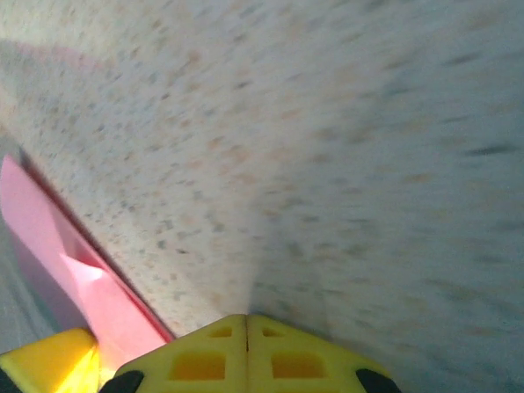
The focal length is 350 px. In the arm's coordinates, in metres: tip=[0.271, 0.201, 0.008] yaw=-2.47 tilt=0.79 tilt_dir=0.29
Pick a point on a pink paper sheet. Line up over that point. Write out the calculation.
Pink paper sheet: pixel (77, 285)
Where the gripper would land: (253, 330)
Error right in the image ≈ -0.123 m
Error up in the image ≈ -0.023 m, ignoring height (the point only appears above the landing spot because of the viewpoint)
Image right, in the arm's axes = (cos(yaw), sin(yaw)) = (cos(-2.47), sin(-2.47)) = (-0.783, -0.622)
Image up, in the arm's axes = (-sin(yaw), cos(yaw)) = (0.622, -0.783)
Move = error right × image right + error up × image up = -0.123 × (-0.783, -0.622) + (-0.023) × (0.622, -0.783) = (0.082, 0.095) m
New position = tip + move = (0.271, 0.201) + (0.082, 0.095) = (0.353, 0.296) m
Distance to move = √(0.082² + 0.095²) = 0.125 m
Lined up before moving (within 0.02 m)? 0.125 ≥ 0.02, so no
